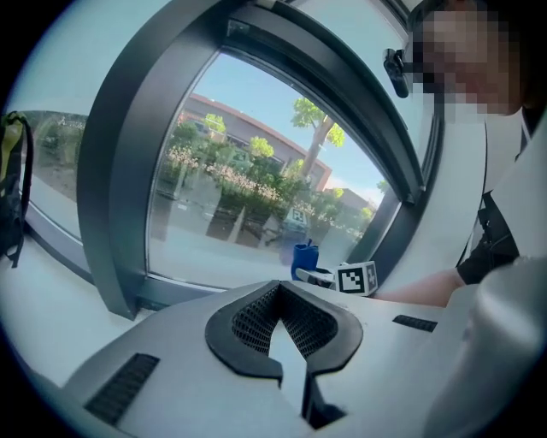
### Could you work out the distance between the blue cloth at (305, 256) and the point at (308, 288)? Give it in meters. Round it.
A string stretched from the blue cloth at (305, 256) to the point at (308, 288) would measure 0.26 metres.

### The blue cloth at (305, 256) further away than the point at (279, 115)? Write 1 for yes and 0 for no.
1

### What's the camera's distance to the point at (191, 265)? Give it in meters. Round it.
Seen from the camera, the point at (191, 265) lies at a depth of 0.32 metres.

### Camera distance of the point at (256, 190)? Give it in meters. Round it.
The distance from the camera to the point at (256, 190) is 0.30 metres.

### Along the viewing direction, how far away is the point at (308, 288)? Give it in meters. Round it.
The z-distance from the camera to the point at (308, 288) is 0.09 metres.

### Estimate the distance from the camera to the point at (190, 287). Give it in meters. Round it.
The z-distance from the camera to the point at (190, 287) is 0.32 metres.

